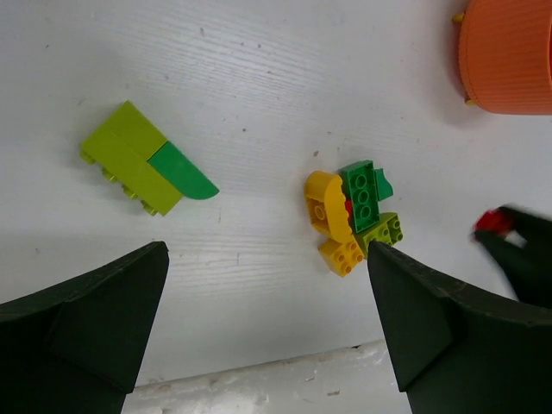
Prompt: Do you know how wide the green brick located at (123, 166) is?
A: 7.9 centimetres
B: 1.9 centimetres
C: 3.9 centimetres
Response: B

Prompt: How far away from the viewer does the green brick located at (123, 166) sit?
A: 9.2 centimetres
B: 4.2 centimetres
C: 19.9 centimetres
D: 43.2 centimetres
Response: C

Prompt: How long is the green brick located at (123, 166) please?
A: 6.1 centimetres
B: 59.3 centimetres
C: 13.1 centimetres
D: 27.8 centimetres
Response: A

Prompt: Width of the green lego located at (169, 161) greater than 4 centimetres?
A: No
B: Yes
Response: A

Prompt: What's the end-to-end length of the green lego located at (169, 161)?
A: 13.5 centimetres
B: 4.3 centimetres
C: 7.6 centimetres
D: 2.4 centimetres
Response: B

